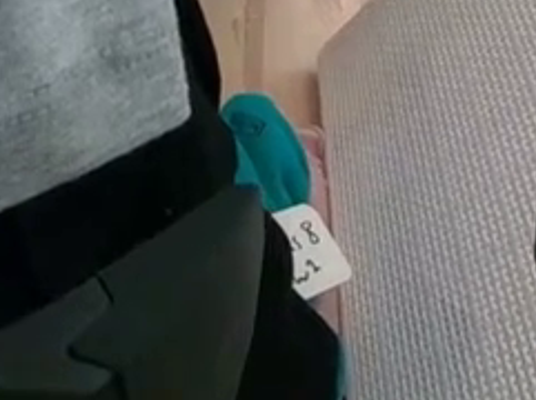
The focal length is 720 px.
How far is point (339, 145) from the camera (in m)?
0.371
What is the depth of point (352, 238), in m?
0.333
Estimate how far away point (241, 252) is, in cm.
9.7
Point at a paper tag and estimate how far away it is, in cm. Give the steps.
Position in the image: (321, 267)
Opposite edges: (291, 208), (327, 289)
Span in the image = sqrt((327 - 291)**2 + (289 - 208)**2) = 89 px
Physical span ~ 3.4 cm
Distance from the camera = focal length * physical span / span in the image = 720 * 3.4 / 89 = 27.5 cm
